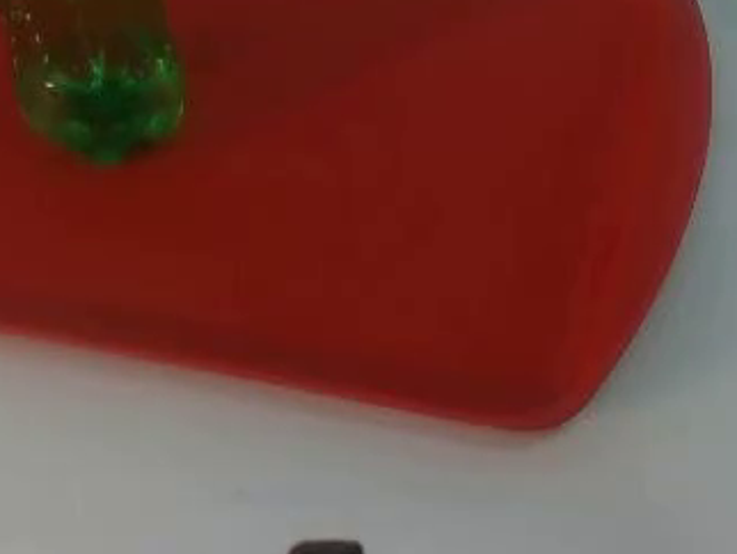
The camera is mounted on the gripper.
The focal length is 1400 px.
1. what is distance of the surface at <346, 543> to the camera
About 42.8 cm
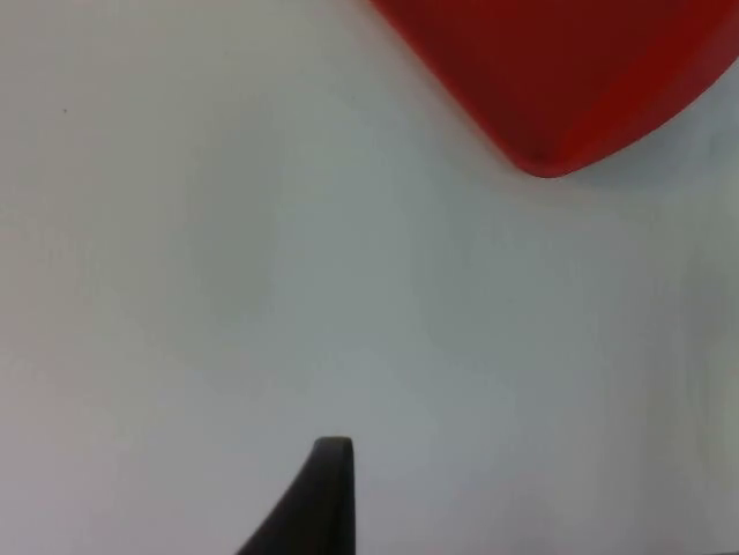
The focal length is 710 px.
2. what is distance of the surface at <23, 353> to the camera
About 31.4 cm
